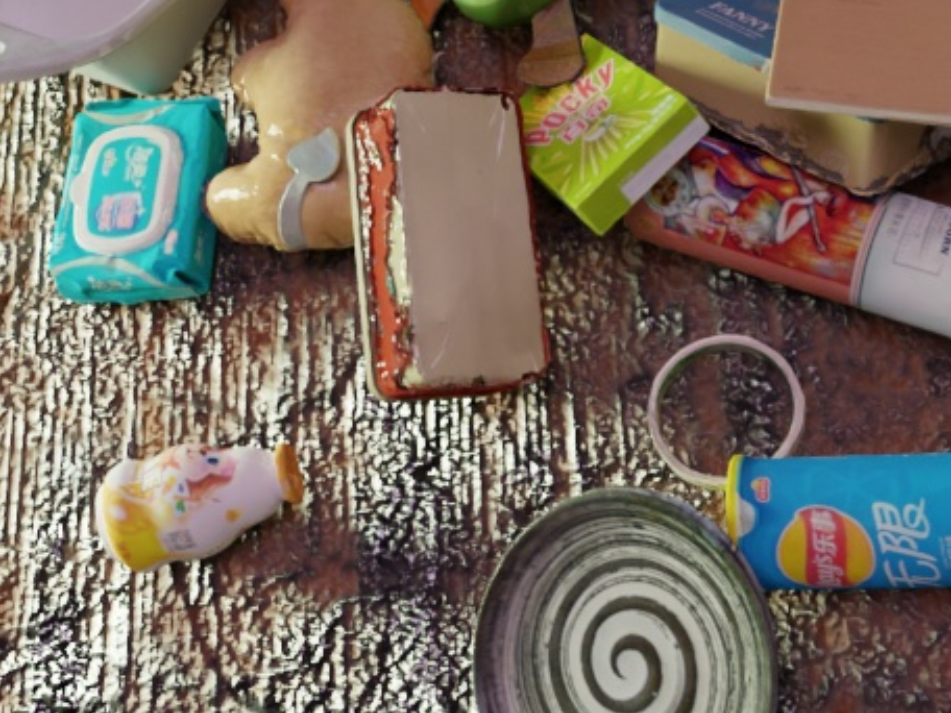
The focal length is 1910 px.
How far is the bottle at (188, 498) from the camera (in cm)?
105.7
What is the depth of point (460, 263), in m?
1.011
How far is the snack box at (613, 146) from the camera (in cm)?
108.0
